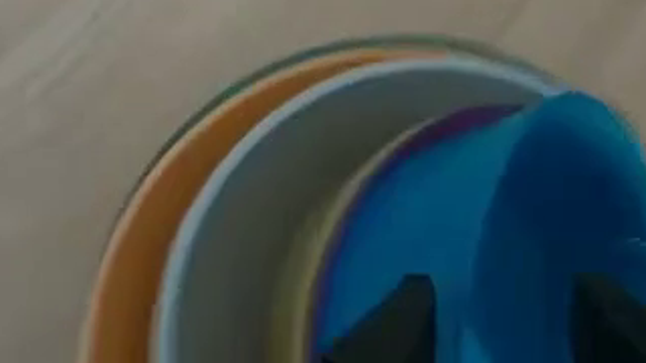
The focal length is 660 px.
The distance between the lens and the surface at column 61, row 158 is 9.3 in.
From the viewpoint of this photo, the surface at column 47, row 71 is 9.5 in away.
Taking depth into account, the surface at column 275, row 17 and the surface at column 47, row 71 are 3.1 in apart.
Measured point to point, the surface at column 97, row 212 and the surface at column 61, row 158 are 0.9 in apart.
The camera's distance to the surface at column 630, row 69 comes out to 10.8 in.
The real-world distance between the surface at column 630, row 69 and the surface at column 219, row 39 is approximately 6.9 in.
